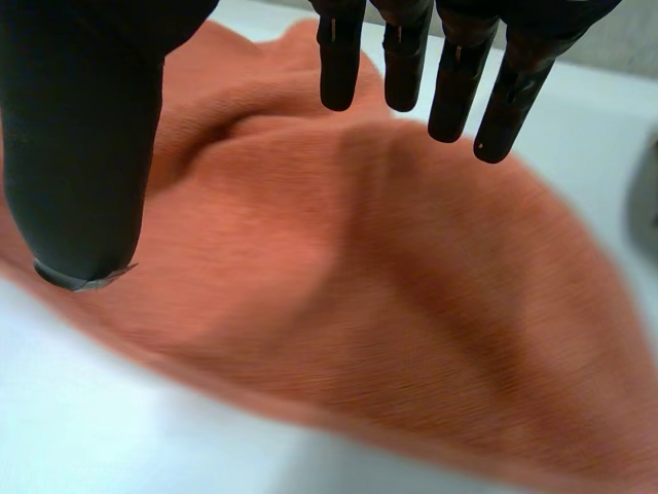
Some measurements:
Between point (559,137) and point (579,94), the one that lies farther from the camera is point (579,94).
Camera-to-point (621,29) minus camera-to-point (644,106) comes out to 77 mm.
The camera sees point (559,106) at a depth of 414 mm.
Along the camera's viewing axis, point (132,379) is 198 mm out.
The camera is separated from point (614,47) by 526 mm.
